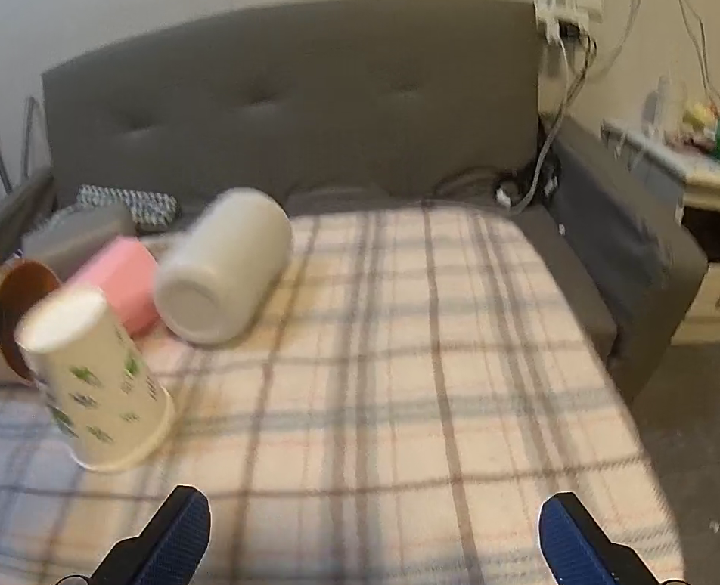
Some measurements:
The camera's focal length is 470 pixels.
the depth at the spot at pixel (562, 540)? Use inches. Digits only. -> 3.4
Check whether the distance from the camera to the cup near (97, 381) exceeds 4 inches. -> yep
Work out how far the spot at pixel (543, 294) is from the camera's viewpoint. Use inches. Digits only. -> 12.7
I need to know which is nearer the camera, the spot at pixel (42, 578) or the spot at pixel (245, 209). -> spot at pixel (42, 578)
